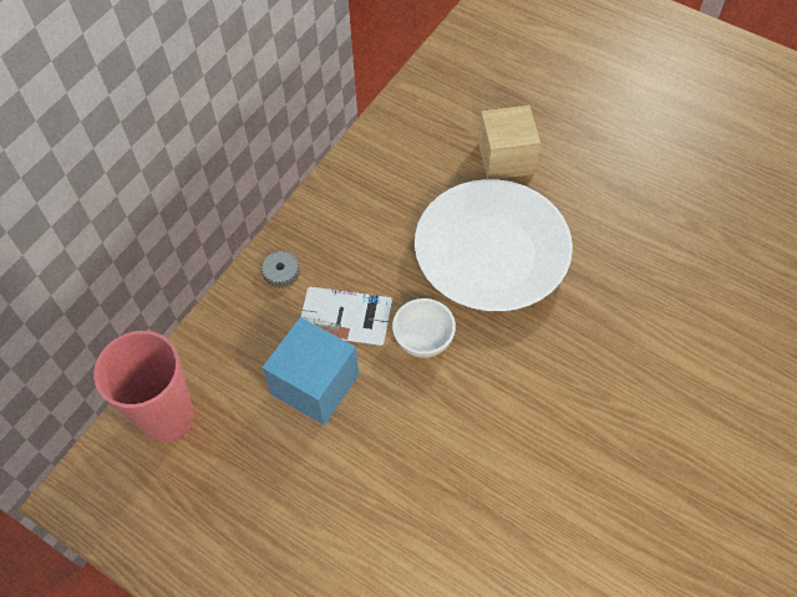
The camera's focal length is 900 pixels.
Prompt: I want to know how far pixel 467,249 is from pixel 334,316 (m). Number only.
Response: 0.154

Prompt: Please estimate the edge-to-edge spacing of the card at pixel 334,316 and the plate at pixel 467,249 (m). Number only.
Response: 0.042

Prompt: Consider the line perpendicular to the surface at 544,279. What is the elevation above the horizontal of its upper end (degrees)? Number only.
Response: 57

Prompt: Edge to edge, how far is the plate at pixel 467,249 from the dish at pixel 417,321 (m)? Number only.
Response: 0.011

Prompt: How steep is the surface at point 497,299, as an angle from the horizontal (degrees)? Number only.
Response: 32

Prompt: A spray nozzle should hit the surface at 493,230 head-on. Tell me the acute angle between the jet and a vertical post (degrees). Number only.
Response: 0

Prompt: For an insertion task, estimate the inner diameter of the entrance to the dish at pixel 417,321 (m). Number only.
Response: 0.055

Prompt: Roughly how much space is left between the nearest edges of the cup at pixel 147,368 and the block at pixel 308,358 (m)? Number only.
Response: 0.067

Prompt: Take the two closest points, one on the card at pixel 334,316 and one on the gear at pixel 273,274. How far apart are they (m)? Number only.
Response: 0.015

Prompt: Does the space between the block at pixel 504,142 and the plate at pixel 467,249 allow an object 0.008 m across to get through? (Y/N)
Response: Y

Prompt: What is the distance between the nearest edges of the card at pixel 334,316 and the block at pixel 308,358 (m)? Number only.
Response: 0.012

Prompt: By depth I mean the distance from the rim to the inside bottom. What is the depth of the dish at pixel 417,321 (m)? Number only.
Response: 0.020

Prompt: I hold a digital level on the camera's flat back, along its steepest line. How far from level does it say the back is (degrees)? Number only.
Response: 30

